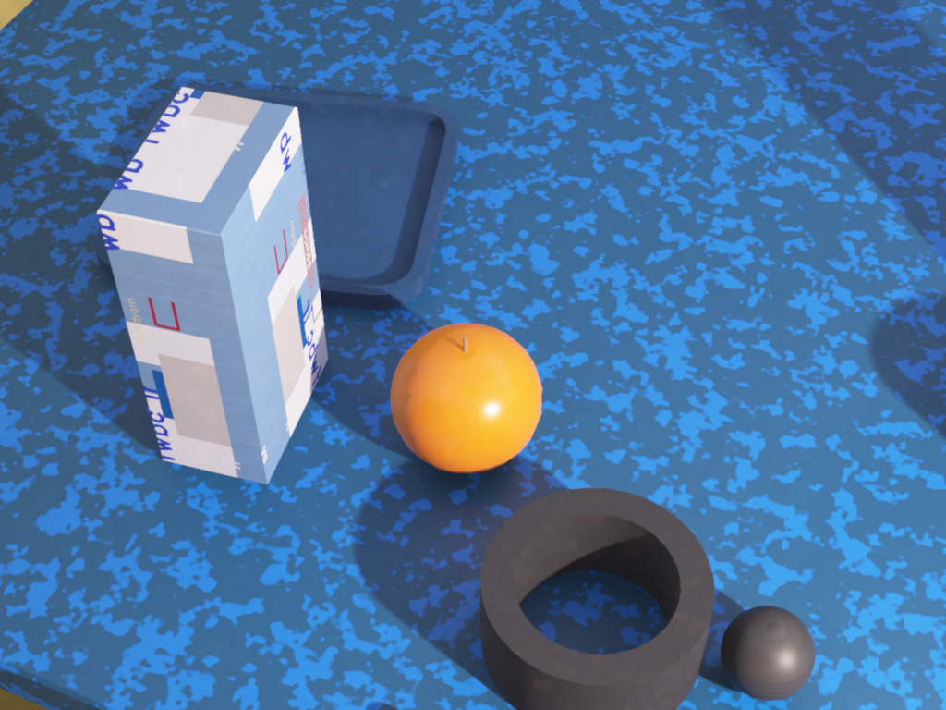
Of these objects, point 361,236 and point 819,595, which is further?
point 361,236

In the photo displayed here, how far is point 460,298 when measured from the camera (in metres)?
0.860

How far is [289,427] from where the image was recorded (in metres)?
0.786

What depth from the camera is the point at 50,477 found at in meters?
0.775

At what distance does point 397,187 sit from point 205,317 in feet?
0.876

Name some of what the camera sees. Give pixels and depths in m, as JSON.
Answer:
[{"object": "ball", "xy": [768, 653], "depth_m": 0.655}]

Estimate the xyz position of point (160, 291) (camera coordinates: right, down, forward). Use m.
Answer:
(-0.144, -0.029, 0.677)

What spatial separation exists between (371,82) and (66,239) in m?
0.235

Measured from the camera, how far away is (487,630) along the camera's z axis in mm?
669

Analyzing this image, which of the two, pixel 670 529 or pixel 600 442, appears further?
pixel 600 442

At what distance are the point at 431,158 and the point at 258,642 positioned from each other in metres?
0.360

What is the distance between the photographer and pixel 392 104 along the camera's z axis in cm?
96.2

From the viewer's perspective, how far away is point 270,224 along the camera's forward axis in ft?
2.274

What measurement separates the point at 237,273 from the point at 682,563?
24.3 cm

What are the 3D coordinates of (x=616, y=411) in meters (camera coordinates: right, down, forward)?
(0.078, 0.031, 0.801)

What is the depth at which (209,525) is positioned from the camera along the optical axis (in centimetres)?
75.3

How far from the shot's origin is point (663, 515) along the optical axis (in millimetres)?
696
